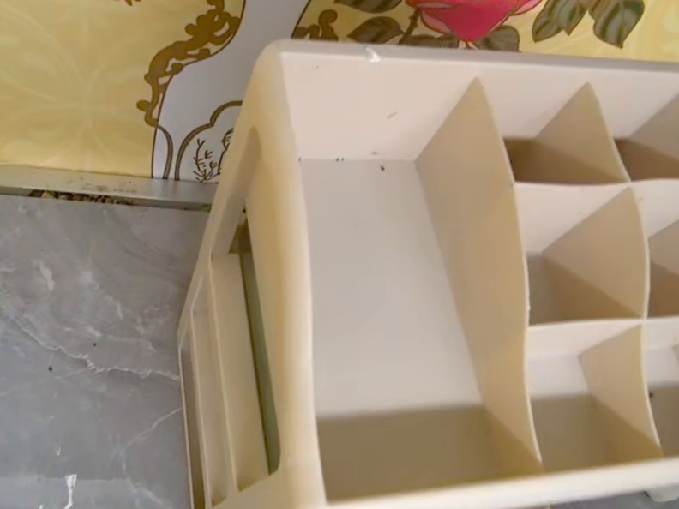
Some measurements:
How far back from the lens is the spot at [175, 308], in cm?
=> The camera is separated from the spot at [175, 308] by 44.9 cm.
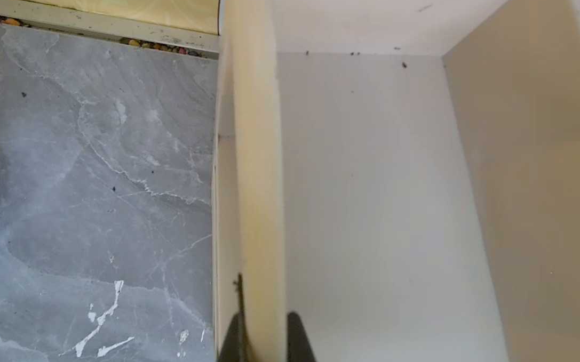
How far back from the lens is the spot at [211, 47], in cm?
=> The camera is separated from the spot at [211, 47] by 37.8 cm.
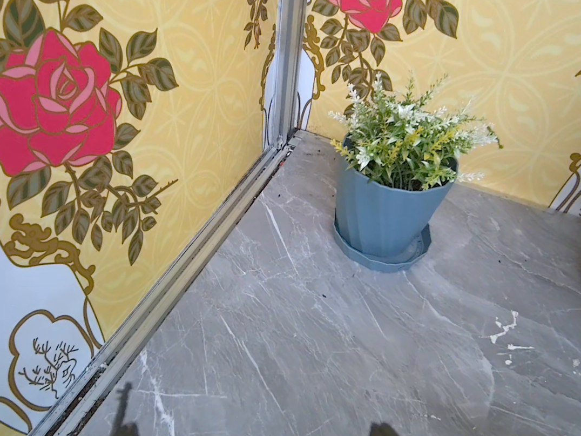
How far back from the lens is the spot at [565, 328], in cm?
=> The camera is separated from the spot at [565, 328] by 45.8 cm.
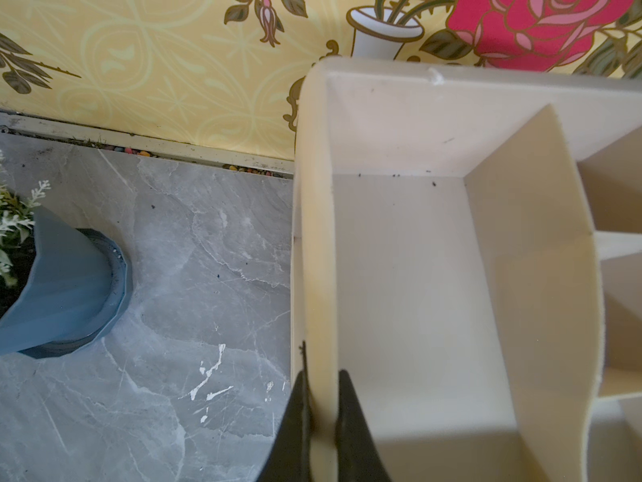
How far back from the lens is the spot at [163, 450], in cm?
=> The camera is separated from the spot at [163, 450] by 28.6 cm.
